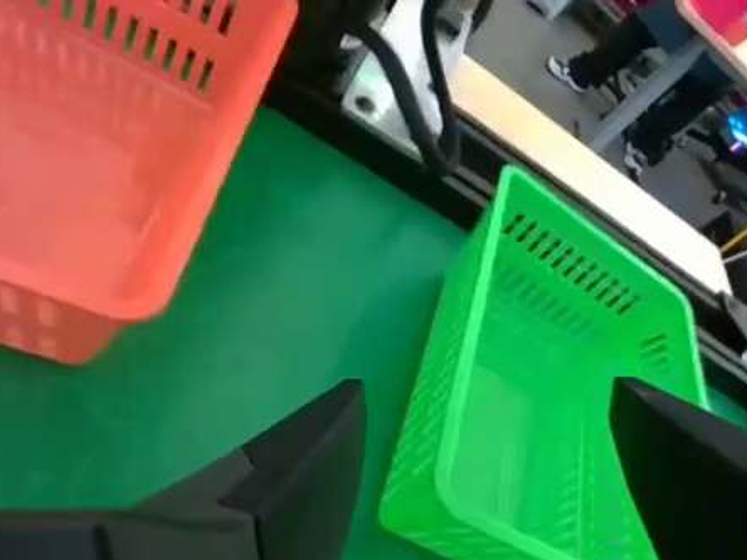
Operator: Ignoring the half of the frame that the part of the red basket near (74,101) is in, which half remains to look at, left or right? Format: JSON
Robot: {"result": "right"}
Operator: If the camera pans right, does the green basket near (561,318) leave the frame later or earlier than whatever is at the centre right now? Format: JSON
Robot: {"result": "later"}
